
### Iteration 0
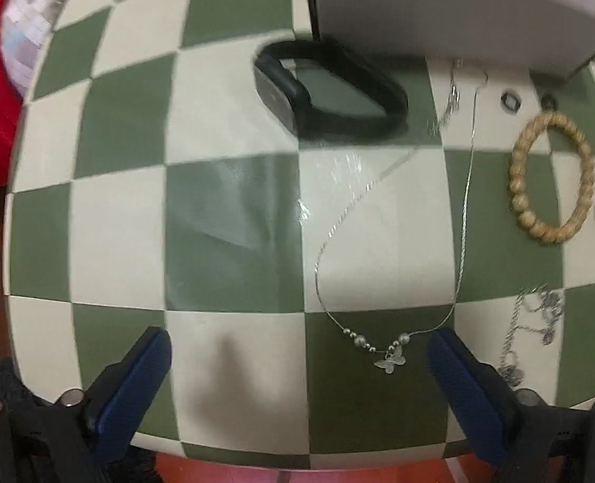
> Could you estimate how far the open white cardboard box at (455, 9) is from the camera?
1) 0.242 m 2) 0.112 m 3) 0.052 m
2
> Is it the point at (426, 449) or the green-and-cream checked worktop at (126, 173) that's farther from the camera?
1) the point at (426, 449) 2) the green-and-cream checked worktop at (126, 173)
2
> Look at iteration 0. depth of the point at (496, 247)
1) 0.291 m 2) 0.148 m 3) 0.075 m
2

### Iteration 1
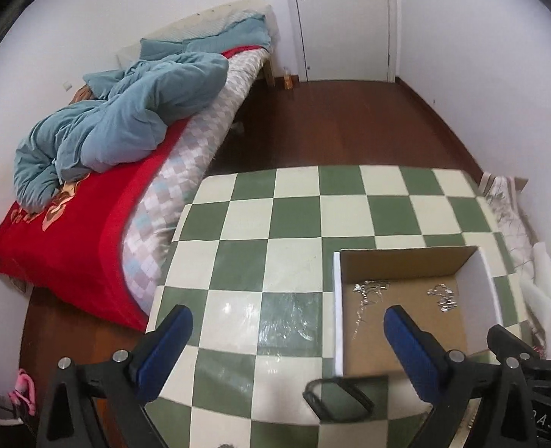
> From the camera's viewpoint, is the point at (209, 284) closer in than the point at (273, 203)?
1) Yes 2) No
1
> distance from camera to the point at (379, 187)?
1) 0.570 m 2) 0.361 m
2
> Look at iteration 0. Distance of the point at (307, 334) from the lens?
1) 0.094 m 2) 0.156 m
2
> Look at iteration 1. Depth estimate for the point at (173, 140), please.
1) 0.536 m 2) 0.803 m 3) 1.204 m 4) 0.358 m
1
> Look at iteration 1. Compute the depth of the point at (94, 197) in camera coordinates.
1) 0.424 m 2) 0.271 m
1
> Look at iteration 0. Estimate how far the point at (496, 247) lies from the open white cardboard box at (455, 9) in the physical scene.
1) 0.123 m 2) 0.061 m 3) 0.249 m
1
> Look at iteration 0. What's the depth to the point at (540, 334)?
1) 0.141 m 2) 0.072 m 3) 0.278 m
1
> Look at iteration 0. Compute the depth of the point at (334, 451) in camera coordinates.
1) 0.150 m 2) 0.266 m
1
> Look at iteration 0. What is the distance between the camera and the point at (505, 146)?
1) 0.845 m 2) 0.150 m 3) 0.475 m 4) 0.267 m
2
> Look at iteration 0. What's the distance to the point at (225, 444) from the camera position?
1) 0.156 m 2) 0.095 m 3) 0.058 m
1
